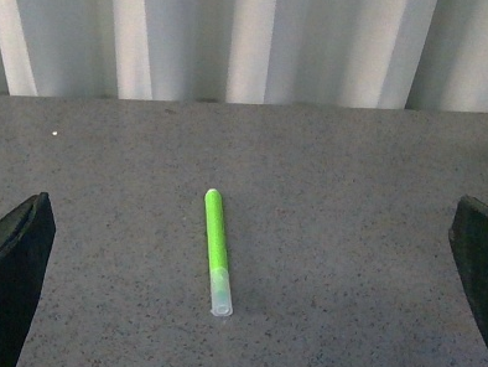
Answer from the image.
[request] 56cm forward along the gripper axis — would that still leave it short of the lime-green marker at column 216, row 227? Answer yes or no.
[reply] no
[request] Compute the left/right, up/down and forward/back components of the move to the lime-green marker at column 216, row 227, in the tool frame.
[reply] right 0.4cm / down 24.8cm / forward 26.0cm
